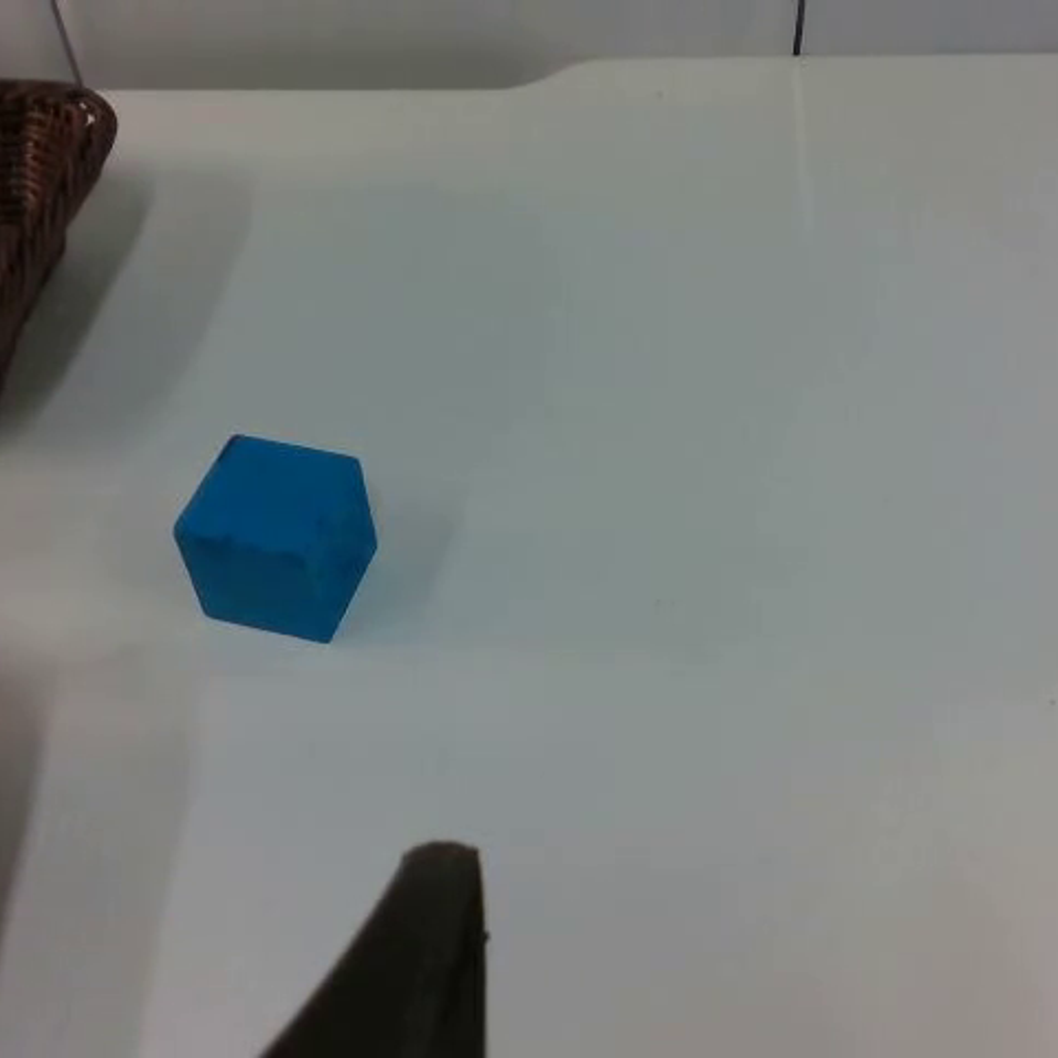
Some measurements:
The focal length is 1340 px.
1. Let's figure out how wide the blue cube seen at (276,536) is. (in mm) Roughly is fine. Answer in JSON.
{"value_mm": 72}
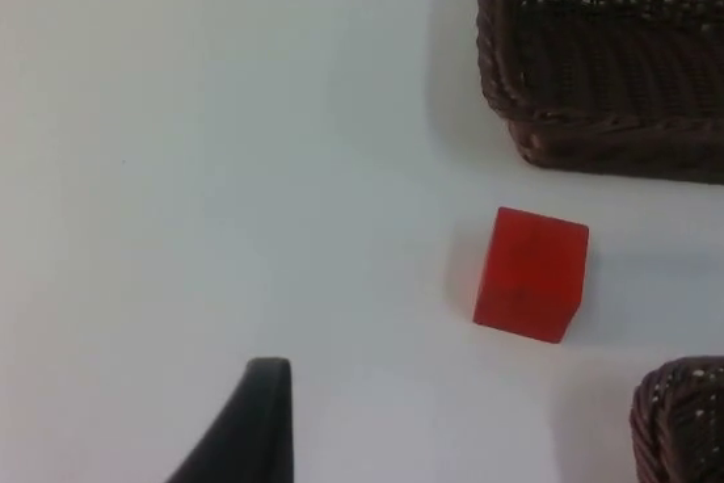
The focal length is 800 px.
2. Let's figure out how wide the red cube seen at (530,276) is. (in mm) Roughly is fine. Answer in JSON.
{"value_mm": 50}
